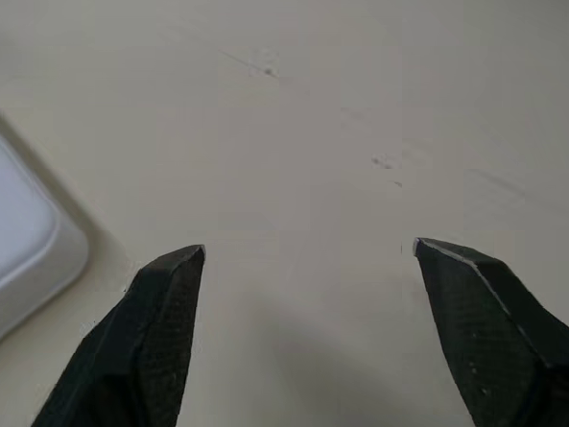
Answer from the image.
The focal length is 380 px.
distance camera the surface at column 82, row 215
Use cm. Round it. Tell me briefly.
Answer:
The surface at column 82, row 215 sits about 18 cm away.
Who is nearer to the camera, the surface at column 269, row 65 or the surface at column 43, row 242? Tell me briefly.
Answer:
The surface at column 43, row 242, by the look of it.
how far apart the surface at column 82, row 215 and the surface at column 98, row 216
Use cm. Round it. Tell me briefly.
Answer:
approx 1 cm
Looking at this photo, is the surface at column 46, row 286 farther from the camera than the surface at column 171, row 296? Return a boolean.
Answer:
true
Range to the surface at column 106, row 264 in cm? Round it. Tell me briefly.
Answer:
I'd estimate 17 cm.
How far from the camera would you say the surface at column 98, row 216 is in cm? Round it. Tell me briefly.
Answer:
About 18 cm from the camera.
